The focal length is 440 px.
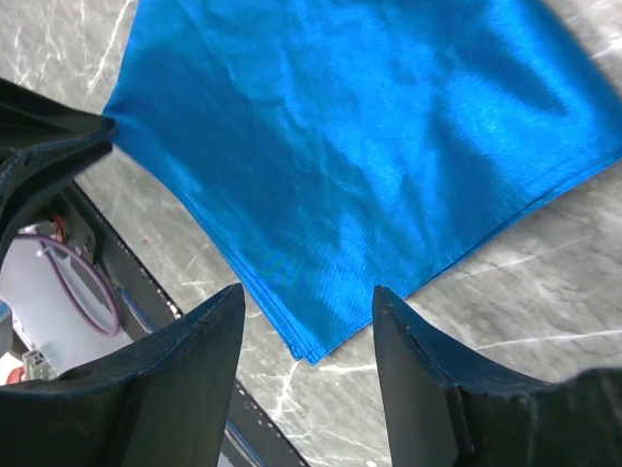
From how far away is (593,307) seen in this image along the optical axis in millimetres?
178

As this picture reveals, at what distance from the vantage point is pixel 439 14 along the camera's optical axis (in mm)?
173

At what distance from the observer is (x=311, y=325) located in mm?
286

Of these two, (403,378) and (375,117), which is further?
(375,117)

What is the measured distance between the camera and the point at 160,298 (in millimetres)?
421

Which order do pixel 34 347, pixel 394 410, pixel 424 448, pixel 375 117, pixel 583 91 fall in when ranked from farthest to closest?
1. pixel 34 347
2. pixel 375 117
3. pixel 583 91
4. pixel 394 410
5. pixel 424 448

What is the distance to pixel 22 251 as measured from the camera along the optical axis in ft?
2.06

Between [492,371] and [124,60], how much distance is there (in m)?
0.31

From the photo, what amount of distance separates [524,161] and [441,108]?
0.04 metres

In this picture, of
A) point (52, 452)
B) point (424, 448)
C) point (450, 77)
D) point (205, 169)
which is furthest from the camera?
point (205, 169)

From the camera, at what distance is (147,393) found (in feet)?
0.23

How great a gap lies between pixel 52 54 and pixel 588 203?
424mm

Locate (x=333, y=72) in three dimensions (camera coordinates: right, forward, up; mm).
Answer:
(11, 212, 78)

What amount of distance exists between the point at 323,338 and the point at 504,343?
0.12 meters

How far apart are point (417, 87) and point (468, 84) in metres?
0.02

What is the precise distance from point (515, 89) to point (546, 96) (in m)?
0.01

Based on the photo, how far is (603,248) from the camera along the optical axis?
0.17 meters

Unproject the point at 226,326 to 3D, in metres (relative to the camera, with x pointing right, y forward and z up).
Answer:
(-0.024, 0.123, -0.026)

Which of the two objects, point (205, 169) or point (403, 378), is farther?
point (205, 169)

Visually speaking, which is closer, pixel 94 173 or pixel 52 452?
pixel 52 452

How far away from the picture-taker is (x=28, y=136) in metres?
0.25

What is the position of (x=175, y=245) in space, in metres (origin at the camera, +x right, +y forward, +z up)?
(-0.114, 0.370, -0.010)

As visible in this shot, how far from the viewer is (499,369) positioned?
0.253 feet
